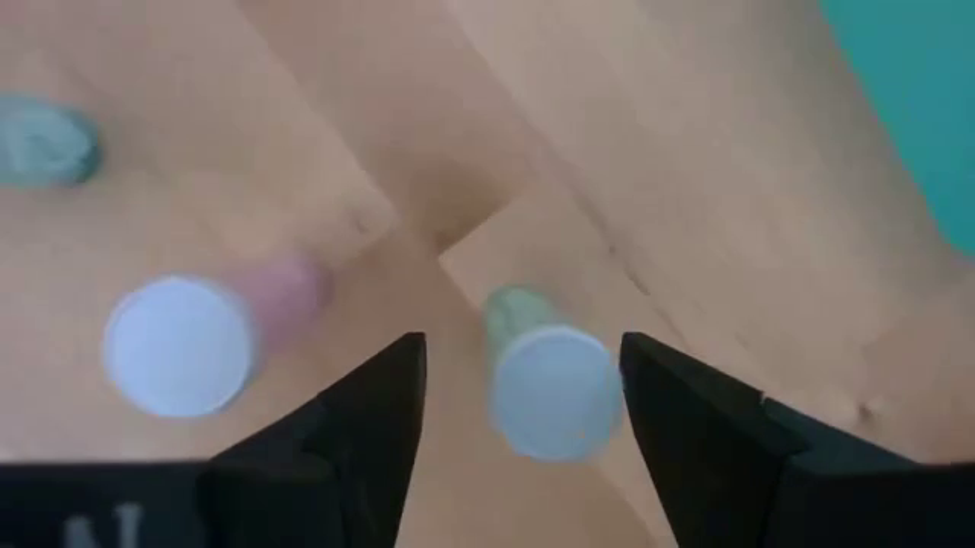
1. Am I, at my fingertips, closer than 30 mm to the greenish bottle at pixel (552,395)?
yes
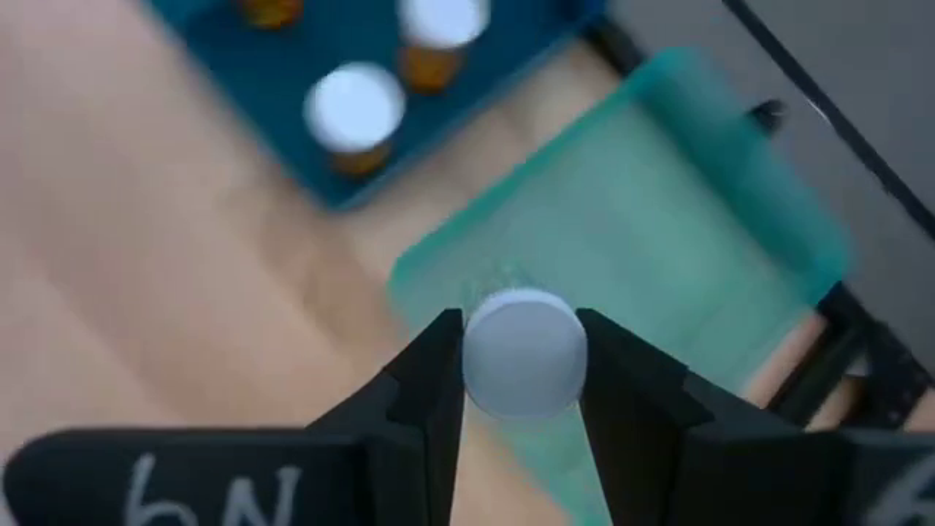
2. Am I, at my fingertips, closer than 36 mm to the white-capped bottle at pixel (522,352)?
yes
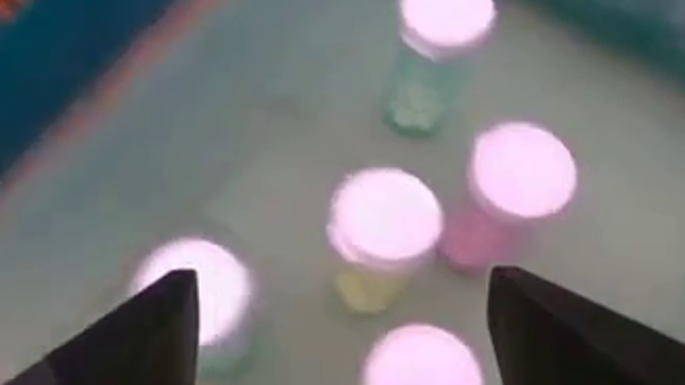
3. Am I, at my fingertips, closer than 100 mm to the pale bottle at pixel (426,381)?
yes
